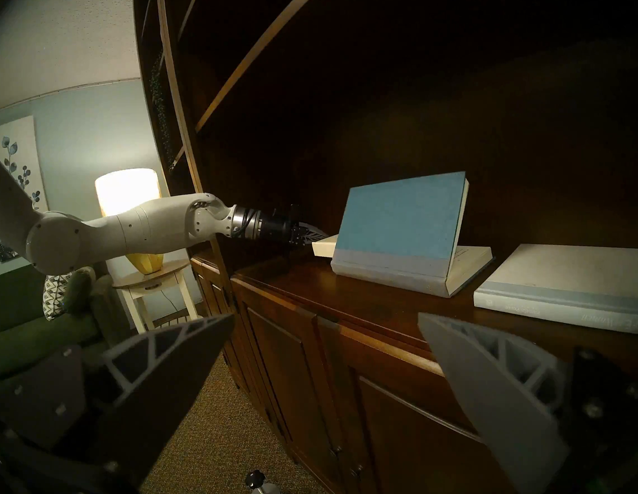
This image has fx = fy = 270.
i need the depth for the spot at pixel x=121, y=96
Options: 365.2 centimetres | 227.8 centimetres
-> 227.8 centimetres
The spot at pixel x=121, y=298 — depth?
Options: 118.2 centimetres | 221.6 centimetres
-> 221.6 centimetres
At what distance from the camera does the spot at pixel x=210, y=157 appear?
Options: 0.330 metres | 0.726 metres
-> 0.726 metres
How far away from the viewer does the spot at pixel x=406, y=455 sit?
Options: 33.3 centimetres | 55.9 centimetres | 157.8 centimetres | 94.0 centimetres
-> 33.3 centimetres
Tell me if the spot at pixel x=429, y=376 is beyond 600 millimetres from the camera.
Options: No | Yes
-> No
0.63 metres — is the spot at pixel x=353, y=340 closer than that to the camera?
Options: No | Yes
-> Yes
